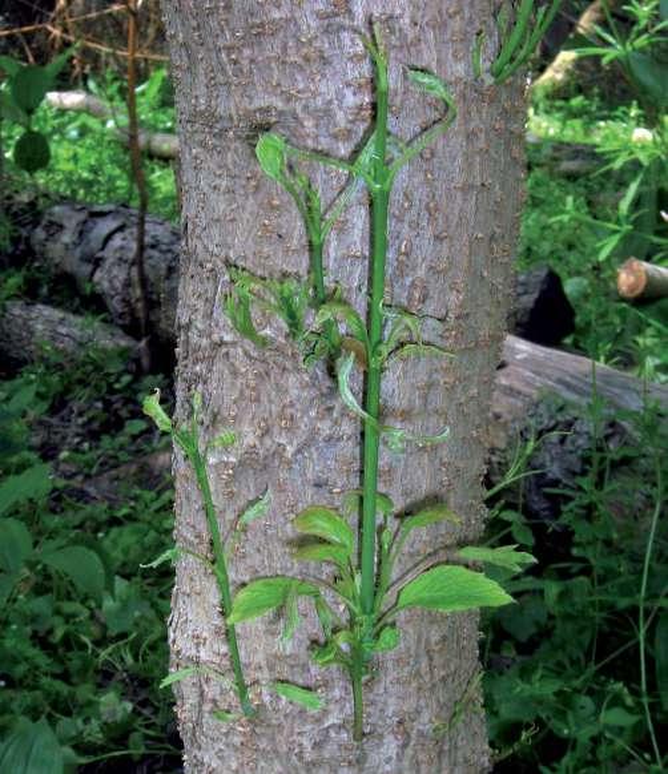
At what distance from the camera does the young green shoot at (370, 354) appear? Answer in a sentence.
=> The young green shoot at (370, 354) lies at roughly 30.7 inches from the camera.
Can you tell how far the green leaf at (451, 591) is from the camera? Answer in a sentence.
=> The scene depth at the green leaf at (451, 591) is 32.8 inches.
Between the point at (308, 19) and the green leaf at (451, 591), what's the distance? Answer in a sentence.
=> In the real scene, the point at (308, 19) and the green leaf at (451, 591) are separated by 11.8 inches, point to point.
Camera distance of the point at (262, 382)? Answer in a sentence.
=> Along the camera's viewing axis, the point at (262, 382) is 34.3 inches out.
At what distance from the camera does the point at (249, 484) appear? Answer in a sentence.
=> The point at (249, 484) appears at a camera distance of 35.1 inches.
